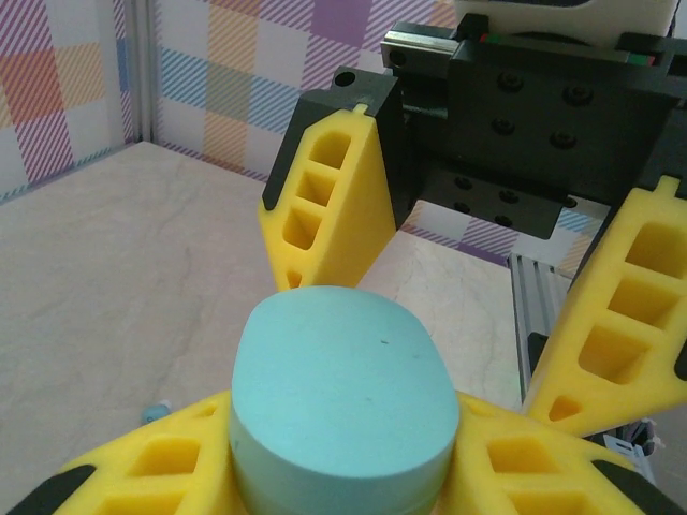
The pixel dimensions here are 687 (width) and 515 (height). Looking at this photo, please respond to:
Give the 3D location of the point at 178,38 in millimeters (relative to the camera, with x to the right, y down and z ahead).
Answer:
(-276, -385, 727)

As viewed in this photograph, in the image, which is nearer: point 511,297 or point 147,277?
point 147,277

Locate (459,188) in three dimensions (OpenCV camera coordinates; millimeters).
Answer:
(44, -25, 151)

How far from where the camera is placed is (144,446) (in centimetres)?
6.5

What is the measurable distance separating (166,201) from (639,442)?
69.6 centimetres

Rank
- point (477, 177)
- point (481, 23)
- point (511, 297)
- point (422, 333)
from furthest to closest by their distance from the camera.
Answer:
point (511, 297)
point (477, 177)
point (481, 23)
point (422, 333)

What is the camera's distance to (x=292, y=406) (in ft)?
0.207

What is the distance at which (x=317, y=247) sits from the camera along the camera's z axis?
0.365 ft

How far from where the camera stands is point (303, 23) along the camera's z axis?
2.165 feet

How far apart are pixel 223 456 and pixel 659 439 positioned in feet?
1.947

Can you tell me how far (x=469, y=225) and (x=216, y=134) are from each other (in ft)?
1.654

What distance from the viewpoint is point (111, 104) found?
0.733 metres

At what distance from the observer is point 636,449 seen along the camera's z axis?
1.516ft

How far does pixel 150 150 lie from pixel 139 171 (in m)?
0.083

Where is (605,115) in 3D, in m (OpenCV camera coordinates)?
(0.066, -0.035, 0.102)

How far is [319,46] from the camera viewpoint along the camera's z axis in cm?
67.1

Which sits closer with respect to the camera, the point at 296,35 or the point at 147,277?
the point at 147,277

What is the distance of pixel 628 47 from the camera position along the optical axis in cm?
10.2

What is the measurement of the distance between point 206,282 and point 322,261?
1.460 ft

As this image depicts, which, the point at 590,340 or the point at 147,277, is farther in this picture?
the point at 147,277

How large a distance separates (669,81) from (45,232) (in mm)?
627

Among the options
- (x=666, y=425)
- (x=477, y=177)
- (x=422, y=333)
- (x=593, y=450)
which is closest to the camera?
(x=593, y=450)

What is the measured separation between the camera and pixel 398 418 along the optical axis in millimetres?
62
